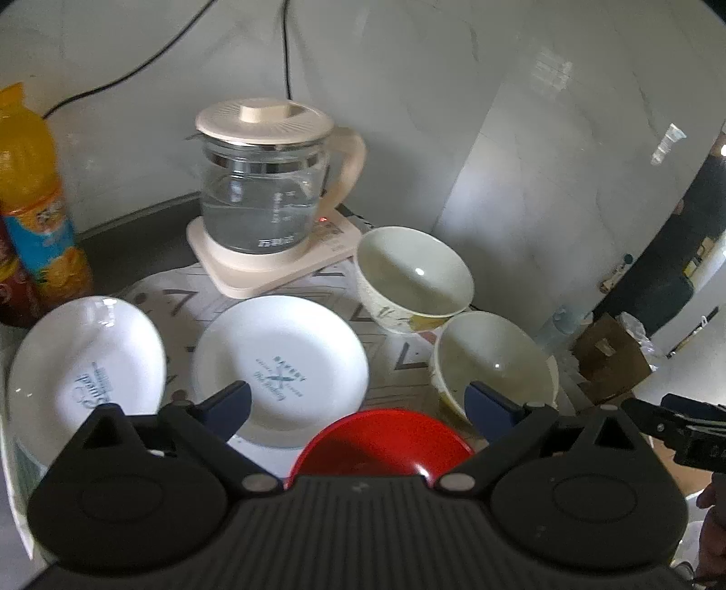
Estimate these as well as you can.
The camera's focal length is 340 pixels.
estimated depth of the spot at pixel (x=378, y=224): 35.1 in
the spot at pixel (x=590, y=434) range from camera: 2.7 in
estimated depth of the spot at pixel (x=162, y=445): 3.3 in
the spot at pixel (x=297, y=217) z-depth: 14.7 in
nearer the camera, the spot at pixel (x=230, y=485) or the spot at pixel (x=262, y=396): The spot at pixel (x=230, y=485)
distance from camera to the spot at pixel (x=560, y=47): 22.3 in
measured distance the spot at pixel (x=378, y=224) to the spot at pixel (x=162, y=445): 33.7 in
